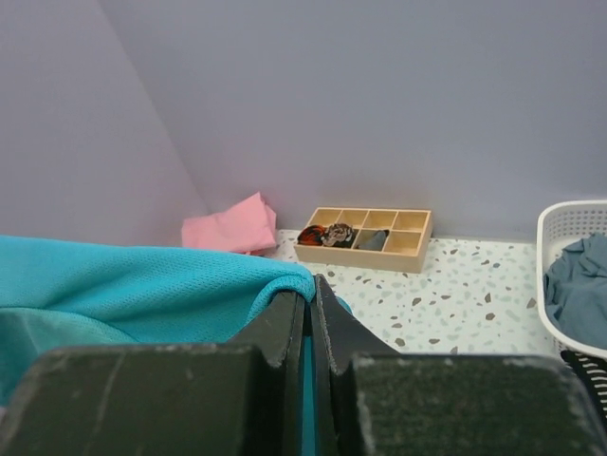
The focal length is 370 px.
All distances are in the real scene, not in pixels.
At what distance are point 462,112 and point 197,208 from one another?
2.787ft

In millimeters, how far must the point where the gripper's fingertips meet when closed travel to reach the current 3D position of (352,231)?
752

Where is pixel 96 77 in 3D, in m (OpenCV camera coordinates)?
(-0.520, -0.378, 0.893)

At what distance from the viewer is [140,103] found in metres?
1.01

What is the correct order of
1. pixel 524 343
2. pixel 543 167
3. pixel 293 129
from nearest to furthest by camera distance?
pixel 524 343
pixel 543 167
pixel 293 129

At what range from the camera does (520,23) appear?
1.928 feet

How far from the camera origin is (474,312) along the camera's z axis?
0.71 meters

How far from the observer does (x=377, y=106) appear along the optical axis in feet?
2.55

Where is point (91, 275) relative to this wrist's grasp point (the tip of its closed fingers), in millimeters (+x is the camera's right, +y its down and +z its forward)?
(-98, 1, 18)

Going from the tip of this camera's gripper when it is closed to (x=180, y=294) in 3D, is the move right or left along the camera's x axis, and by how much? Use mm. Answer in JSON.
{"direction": "left", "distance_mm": 50}

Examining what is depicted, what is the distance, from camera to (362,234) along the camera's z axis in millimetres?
906

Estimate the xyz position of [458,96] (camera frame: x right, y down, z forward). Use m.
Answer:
(0.278, -0.259, 0.700)

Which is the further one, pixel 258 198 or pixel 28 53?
pixel 258 198

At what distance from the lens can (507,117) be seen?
68.8cm

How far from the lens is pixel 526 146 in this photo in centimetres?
70.8

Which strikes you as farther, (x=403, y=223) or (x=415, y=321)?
(x=403, y=223)

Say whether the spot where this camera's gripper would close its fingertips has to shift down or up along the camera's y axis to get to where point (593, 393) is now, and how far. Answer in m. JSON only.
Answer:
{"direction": "down", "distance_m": 0.194}

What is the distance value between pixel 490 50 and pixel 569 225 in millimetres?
379

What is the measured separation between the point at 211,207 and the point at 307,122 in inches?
20.44

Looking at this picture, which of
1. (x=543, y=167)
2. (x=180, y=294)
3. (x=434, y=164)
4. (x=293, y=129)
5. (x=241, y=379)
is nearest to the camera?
(x=241, y=379)

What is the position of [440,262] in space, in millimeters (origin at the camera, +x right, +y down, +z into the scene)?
(288, 64, 829)

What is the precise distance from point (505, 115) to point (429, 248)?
32.6 centimetres

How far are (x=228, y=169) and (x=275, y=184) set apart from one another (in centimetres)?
15.4

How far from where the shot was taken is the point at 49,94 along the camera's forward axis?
2.649ft

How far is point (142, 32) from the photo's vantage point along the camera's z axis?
892 mm

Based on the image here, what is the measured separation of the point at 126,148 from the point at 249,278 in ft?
3.25

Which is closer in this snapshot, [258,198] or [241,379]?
[241,379]
